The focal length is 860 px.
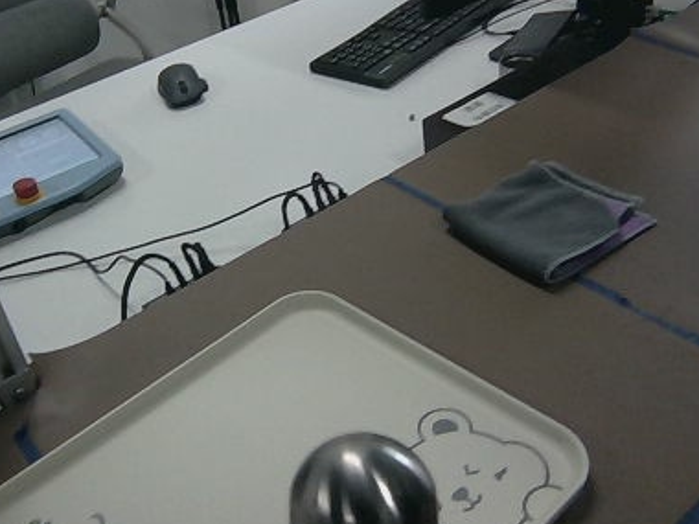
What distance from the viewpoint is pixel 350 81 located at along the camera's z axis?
4.070 ft

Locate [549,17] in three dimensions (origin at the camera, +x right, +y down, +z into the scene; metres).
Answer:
(0.299, -0.368, 1.281)

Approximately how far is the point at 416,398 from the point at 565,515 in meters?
0.124

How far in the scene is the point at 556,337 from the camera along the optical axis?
62.5 centimetres

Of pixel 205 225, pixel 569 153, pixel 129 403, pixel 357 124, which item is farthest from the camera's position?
pixel 357 124

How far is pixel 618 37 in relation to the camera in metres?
1.168

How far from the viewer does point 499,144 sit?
2.786ft

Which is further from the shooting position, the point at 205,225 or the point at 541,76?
the point at 541,76

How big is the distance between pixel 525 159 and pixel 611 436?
34.2 centimetres

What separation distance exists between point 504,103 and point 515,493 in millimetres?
564

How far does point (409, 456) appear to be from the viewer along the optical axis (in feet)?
0.489

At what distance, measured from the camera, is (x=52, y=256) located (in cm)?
95.0

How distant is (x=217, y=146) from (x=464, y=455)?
0.685 metres

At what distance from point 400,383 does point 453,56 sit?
78.5 centimetres

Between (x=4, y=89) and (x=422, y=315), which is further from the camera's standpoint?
(x=4, y=89)

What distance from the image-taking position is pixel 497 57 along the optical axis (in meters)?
1.238

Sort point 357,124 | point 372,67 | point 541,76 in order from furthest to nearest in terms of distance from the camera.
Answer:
point 372,67 → point 357,124 → point 541,76

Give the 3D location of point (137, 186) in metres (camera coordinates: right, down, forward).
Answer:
(-0.267, -0.095, 1.061)

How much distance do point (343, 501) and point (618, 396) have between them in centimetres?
47.3

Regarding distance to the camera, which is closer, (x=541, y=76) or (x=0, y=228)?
(x=0, y=228)

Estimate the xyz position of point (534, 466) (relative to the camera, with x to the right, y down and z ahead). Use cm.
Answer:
(11.2, 12.3, 53.6)

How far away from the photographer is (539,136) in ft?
2.793

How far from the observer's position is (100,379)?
2.080 ft
